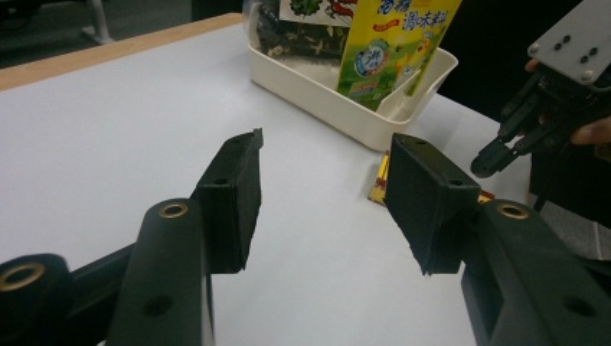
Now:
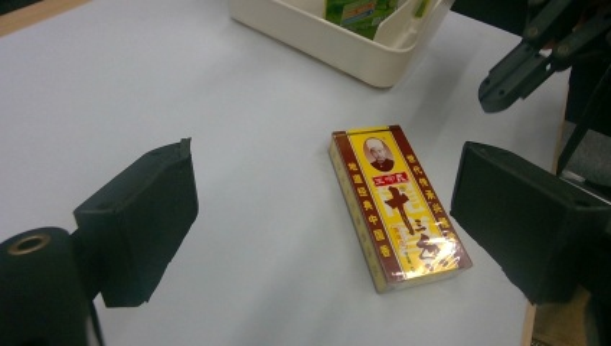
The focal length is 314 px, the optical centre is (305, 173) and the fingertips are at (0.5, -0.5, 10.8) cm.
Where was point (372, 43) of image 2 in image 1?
[375, 115]
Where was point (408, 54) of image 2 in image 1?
[404, 125]
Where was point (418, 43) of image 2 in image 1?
[412, 118]
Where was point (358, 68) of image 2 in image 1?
[360, 133]
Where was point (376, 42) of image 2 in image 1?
[379, 114]
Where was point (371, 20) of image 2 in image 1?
[372, 95]
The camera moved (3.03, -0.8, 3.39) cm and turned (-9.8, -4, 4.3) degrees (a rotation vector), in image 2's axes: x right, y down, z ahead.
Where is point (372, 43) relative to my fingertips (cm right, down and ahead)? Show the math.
Match in image 1: (375, 115)
Lens distortion: small
With the camera's turn undone = (375, 115) rotated by (9.8, 4, -4.3) degrees = (396, 49)
Shift in x = 396 - 372 = 24 px
Pixels from centre = 396 - 305 = 91 px
Depth = (focal length × move right - pixels from centre × move ahead) / shift = (314 × 3.03 - 91 × 3.39) / 24 = (951.42 - 308.49) / 24 = 642.93 / 24 = 26.8 cm
Right of the camera = (x - centre x) × depth / focal length = (372 - 305) × 26.8 / 314 = 5.7 cm
Down from the camera = (y - centre y) × depth / focal length = (43 - 173) × 26.8 / 314 = -11.1 cm
From the fingertips = (right, down, depth) - fingertips = (5.7, -11.1, 26.8) - (0.5, -0.5, 10.8) = (5.2, -10.6, 16.0) cm
Between the fingers? no
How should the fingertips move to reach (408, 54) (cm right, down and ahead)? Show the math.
Match in image 1: (404, 125)
Lens distortion: small
With the camera's turn undone = (404, 125) rotated by (9.8, 4, -4.3) degrees = (428, 57)
Shift in x = 428 - 408 = 20 px
Pixels from centre = 428 - 305 = 123 px
Depth = (focal length × move right - pixels from centre × move ahead) / shift = (314 × 3.03 - 123 × 3.39) / 20 = (951.42 - 416.97) / 20 = 534.45 / 20 = 26.7 cm
Right of the camera = (x - centre x) × depth / focal length = (408 - 305) × 26.7 / 314 = 8.8 cm
Down from the camera = (y - centre y) × depth / focal length = (54 - 173) × 26.7 / 314 = -10.1 cm
From the fingertips = (right, down, depth) - fingertips = (8.8, -10.1, 26.7) - (0.5, -0.5, 10.8) = (8.3, -9.6, 15.9) cm
Between the fingers? no
